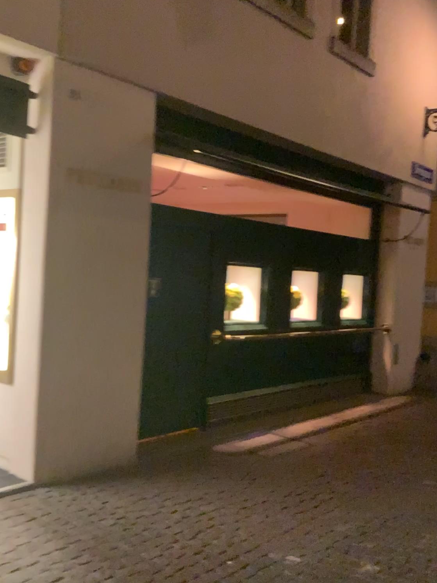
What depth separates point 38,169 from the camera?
182 inches

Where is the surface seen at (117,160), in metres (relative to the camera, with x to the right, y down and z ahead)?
(-0.80, -1.04, 4.99)

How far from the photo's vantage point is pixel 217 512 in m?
4.27

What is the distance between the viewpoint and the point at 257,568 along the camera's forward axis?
11.5 feet

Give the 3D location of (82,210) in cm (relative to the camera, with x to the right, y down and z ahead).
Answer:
(-103, -61, 477)

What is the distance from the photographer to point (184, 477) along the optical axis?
492 cm

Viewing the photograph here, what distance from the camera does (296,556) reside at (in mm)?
3653

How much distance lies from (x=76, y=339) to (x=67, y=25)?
229 centimetres

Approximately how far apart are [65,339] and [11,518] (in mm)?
1304

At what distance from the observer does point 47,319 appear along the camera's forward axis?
4.62m

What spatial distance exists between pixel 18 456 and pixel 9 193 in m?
1.94

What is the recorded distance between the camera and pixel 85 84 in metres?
4.70

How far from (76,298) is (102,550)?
73.9 inches

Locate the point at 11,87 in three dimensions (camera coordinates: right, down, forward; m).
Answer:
(-1.45, -1.44, 4.45)

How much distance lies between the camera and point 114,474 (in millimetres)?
4890

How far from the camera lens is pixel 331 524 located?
13.6 feet
